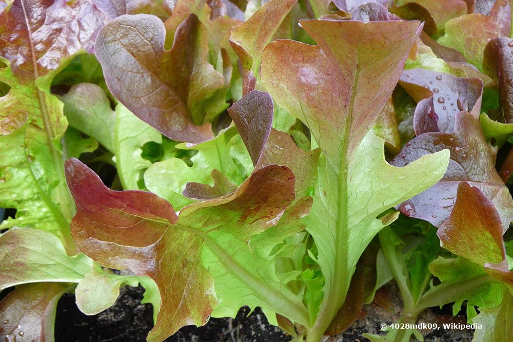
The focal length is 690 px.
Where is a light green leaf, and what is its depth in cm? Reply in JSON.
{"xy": [201, 167], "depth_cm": 28.8}
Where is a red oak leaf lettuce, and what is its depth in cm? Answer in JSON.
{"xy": [163, 75], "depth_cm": 29.4}
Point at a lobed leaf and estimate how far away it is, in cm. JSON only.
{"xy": [342, 132], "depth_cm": 24.7}
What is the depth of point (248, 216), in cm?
25.2
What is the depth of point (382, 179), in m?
0.259
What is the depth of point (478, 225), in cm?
24.2
